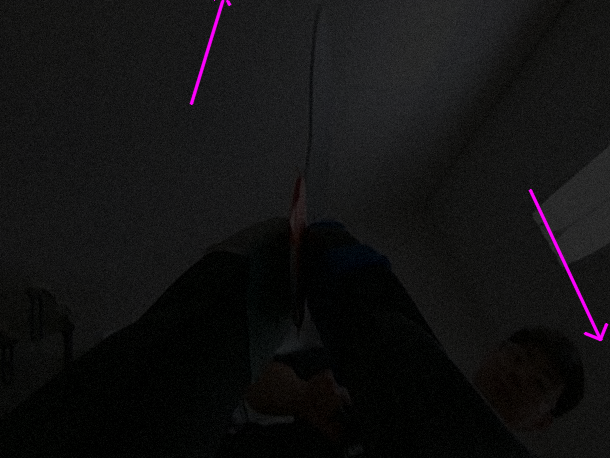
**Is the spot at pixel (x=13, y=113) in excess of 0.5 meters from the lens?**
Yes

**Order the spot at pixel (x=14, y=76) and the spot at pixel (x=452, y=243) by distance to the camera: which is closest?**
The spot at pixel (x=14, y=76).

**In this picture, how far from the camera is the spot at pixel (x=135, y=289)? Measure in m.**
Maybe 2.6 meters.

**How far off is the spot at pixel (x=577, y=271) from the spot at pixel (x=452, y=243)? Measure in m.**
Close to 0.9 meters.

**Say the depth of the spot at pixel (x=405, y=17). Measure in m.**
Around 1.4 meters.

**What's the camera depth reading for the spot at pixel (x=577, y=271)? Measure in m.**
I'd say 1.9 meters.

